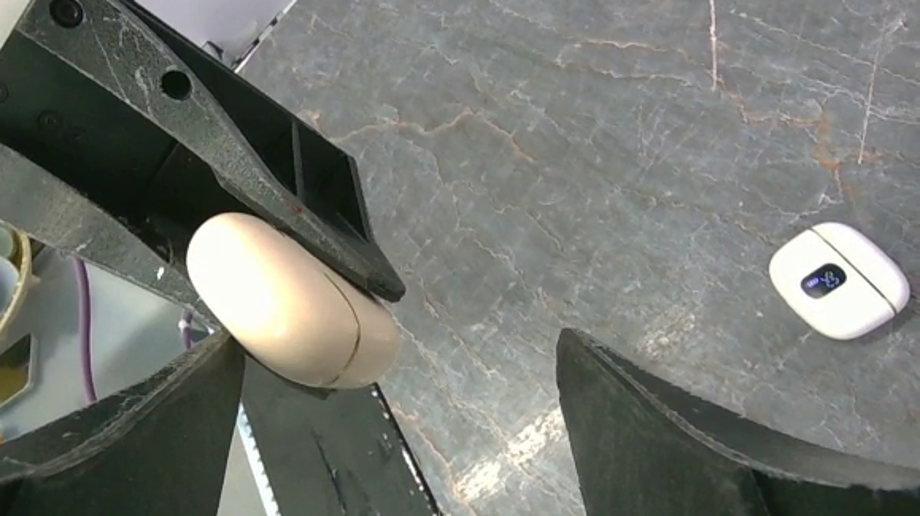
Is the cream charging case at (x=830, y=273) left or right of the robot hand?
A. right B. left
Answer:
A.
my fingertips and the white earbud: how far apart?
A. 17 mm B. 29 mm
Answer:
B.
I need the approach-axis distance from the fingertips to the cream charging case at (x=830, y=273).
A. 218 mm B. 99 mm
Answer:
B.
